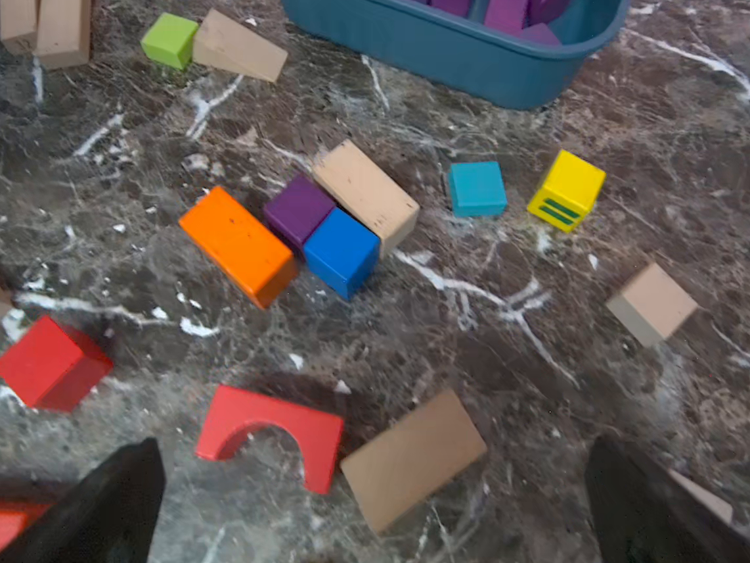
Question: How does the arm need to move the fingertips, in the gripper frame, to reach the dark blue storage bin seen at (424, 43) in inches? Use a full sentence.
Answer: The hand-frame displacement from the fingertips to the dark blue storage bin seen at (424, 43) is 1.4 inches right, 2.1 inches up and 9.4 inches forward.

Question: Which way to the loose purple cube seen at (299, 212) from the tool tip, left or right? Use a full sentence.
Answer: To center on the loose purple cube seen at (299, 212), the arm must translate left.

Question: State the lateral offset of the red arch seen at (283, 414) with respect to the gripper tips. [inches] Use a full sentence.
Answer: I need to move sideways to line up with the red arch seen at (283, 414), and the move is 1.5 inches left.

Question: Let me know the depth of the loose purple cube seen at (299, 212). [inches] Use a full sentence.
Answer: The estimated depth of the loose purple cube seen at (299, 212) from the camera is 9.6 inches.

